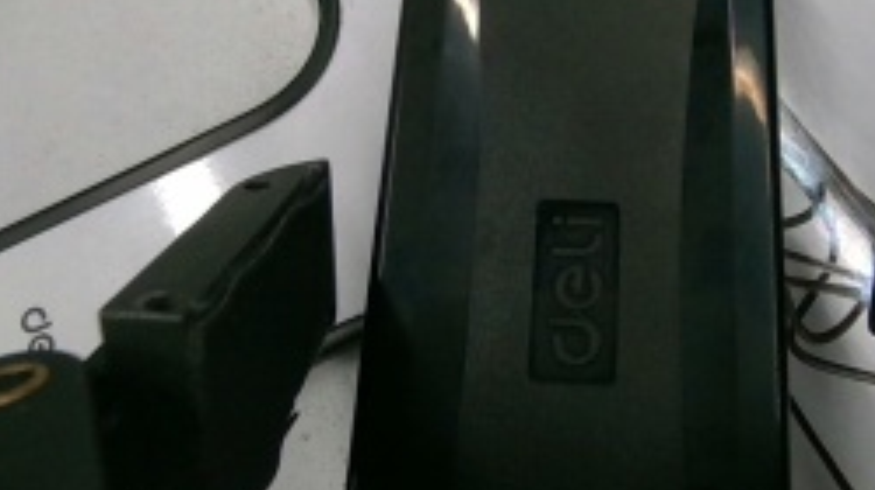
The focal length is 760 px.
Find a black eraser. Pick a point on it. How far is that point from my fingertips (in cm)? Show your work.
Where the fingertips would meet: pixel (587, 194), depth ≈ 11.2 cm
Black eraser: pixel (582, 166), depth ≈ 9.3 cm
Ahead = object depth - fingertip depth = 9.3 - 11.2 = -1.9 cm
Right of the fingertips ≈ -0.2 cm
Down from the fingertips ≈ -0.5 cm
Straight-line distance = √(ahead² + right² + down²) = √((-1.9)² + (-0.2)² + (-0.5)²) = 2.0 cm
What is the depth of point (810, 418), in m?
0.112
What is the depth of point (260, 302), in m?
0.071
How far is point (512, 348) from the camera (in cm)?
8.8
